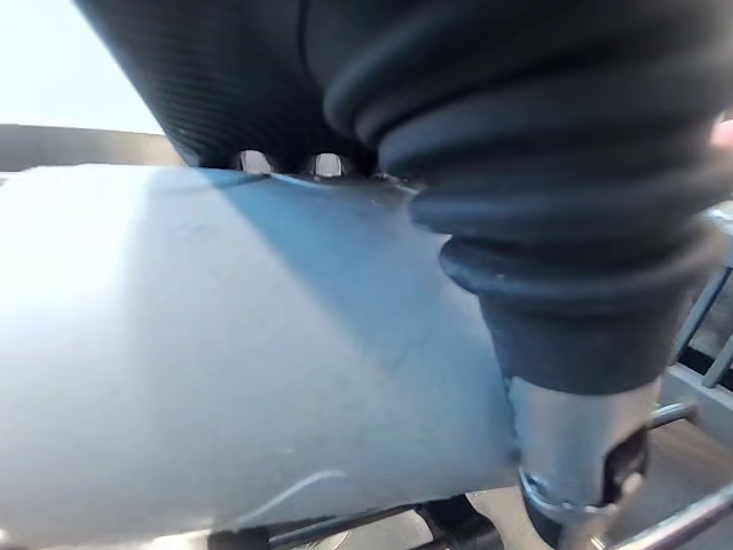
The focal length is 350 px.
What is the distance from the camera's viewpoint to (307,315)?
69 mm

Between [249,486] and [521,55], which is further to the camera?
[249,486]

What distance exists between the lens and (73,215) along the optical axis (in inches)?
2.60

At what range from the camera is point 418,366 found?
7.2 cm

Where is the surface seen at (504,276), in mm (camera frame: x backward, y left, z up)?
(-58, -21, 1)

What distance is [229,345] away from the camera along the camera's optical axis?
6.5cm

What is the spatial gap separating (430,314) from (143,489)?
65 mm

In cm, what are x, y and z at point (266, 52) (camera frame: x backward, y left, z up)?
(-6.1, 1.9, 4.1)

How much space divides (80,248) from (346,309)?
0.051 metres

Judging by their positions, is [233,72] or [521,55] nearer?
[521,55]

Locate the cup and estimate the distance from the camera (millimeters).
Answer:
(228, 366), 64 millimeters

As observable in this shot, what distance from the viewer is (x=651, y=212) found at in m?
0.050

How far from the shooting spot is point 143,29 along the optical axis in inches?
2.34

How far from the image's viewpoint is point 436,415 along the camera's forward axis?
0.072 metres

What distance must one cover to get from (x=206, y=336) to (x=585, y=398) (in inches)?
2.81

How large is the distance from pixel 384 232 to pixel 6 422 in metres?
0.076

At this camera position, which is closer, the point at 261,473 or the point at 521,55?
the point at 521,55

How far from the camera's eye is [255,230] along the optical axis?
7.1 centimetres
